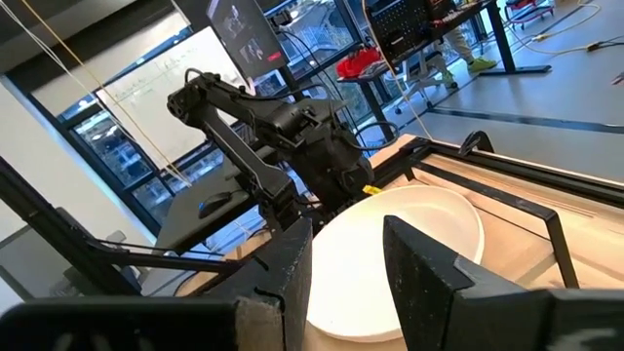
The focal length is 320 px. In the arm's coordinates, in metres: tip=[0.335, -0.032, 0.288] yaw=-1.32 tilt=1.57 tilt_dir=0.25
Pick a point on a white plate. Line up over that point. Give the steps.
White plate: pixel (352, 312)
Spot straight below the gripper: below the picture
Gap right in the picture ≈ -0.057 m
Gap up in the picture ≈ 0.113 m
Picture right, in the arm's axes = (cos(yaw), sin(yaw)) = (cos(-1.32), sin(-1.32)) = (0.248, -0.969)
Picture up, in the arm's axes = (-sin(yaw), cos(yaw)) = (0.969, 0.248)
Move = gap right * picture right + gap up * picture up = -0.057 * (0.248, -0.969) + 0.113 * (0.969, 0.248) = (0.095, 0.083) m
Goal = tip + move = (0.335, -0.032) + (0.095, 0.083) = (0.430, 0.051) m
Distance to move = sqrt(0.095^2 + 0.083^2) = 0.126 m
Lined up before the move (within 0.02 m)? 0.126 >= 0.02, so no
